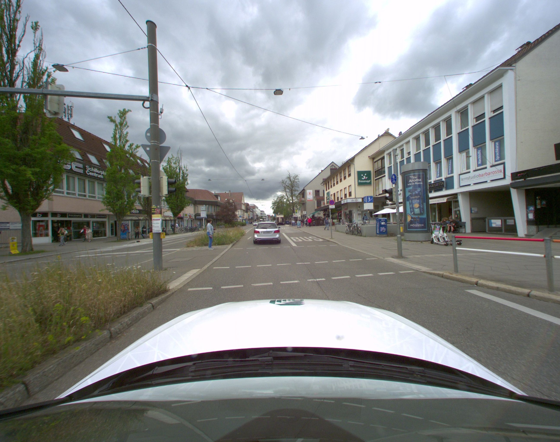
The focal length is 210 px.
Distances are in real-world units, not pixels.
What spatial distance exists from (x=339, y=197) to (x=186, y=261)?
32.8 metres

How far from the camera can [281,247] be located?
11.8 meters

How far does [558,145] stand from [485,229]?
7.71m

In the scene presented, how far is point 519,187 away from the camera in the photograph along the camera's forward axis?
12065mm

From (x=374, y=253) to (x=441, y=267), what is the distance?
9.61ft

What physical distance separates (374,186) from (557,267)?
24970 mm

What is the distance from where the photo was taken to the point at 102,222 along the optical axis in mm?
29066

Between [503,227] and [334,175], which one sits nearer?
[503,227]

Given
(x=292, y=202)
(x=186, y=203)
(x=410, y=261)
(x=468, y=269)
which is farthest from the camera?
(x=292, y=202)

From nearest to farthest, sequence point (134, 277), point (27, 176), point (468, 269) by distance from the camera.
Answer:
1. point (134, 277)
2. point (468, 269)
3. point (27, 176)

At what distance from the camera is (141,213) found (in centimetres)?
3319

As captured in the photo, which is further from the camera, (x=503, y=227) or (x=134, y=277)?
(x=503, y=227)

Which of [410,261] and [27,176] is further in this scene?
[27,176]

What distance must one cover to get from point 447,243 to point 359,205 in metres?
18.7

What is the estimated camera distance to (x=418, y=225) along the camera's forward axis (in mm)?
12690

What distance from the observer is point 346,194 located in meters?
33.7

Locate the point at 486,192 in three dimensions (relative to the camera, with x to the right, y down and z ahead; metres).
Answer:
(15.63, -2.04, 16.14)

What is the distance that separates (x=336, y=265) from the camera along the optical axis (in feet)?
22.5

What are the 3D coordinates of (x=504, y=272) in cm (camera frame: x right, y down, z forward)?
(560, 131, 532)

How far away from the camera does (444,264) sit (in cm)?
664

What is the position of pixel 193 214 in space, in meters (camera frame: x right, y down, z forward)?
(-24.44, -1.31, 56.60)

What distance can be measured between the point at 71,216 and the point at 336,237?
28281 millimetres

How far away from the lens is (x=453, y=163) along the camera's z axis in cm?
1662
